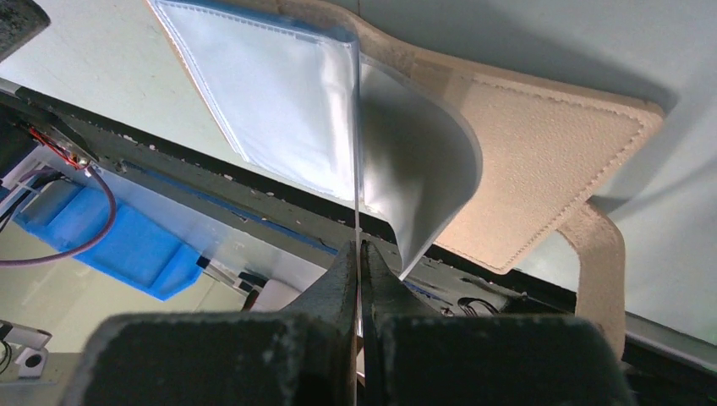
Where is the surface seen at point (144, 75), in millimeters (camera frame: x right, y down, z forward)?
(-111, -66, 183)

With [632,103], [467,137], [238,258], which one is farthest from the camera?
[238,258]

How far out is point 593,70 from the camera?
0.263 ft

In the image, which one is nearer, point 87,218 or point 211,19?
point 211,19

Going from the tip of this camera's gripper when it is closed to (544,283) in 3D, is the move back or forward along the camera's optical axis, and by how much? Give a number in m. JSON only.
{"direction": "forward", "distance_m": 0.034}

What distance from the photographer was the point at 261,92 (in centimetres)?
13.5

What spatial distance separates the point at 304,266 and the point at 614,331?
1.007 ft

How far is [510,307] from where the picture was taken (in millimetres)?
215

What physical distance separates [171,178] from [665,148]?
1.137 feet

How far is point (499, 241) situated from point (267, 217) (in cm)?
19.9

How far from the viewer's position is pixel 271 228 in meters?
0.30

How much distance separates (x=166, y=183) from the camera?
13.47 inches

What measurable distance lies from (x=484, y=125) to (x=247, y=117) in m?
0.10

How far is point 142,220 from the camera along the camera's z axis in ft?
2.16

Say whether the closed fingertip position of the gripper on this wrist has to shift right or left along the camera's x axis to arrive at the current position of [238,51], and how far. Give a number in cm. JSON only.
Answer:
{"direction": "left", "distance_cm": 4.0}

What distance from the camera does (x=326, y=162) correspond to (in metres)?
0.16

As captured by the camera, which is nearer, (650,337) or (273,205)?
(650,337)

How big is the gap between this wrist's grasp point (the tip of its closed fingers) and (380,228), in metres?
0.07

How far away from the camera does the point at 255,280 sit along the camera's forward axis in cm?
63.8

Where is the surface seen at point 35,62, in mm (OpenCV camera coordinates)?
(-219, -96, 242)

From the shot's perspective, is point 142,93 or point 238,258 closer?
point 142,93

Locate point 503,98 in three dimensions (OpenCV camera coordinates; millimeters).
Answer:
(36, -27, 93)

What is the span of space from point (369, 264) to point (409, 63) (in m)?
0.06

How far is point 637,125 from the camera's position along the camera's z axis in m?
0.08

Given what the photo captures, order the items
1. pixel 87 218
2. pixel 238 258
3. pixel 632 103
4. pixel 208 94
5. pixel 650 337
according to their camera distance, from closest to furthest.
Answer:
pixel 632 103 < pixel 208 94 < pixel 650 337 < pixel 238 258 < pixel 87 218

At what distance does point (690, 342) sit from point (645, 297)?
0.04 metres

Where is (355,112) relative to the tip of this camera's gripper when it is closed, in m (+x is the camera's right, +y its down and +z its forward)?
(-0.001, -0.047, -0.029)
